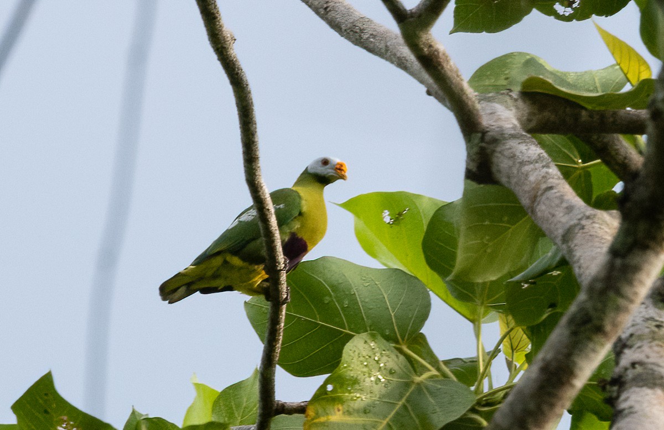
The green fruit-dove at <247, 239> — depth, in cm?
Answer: around 126 centimetres
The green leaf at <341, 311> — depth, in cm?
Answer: around 99 centimetres
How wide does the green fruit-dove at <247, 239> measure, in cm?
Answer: around 10 centimetres
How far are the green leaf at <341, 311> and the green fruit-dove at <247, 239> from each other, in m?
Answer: around 0.30 metres
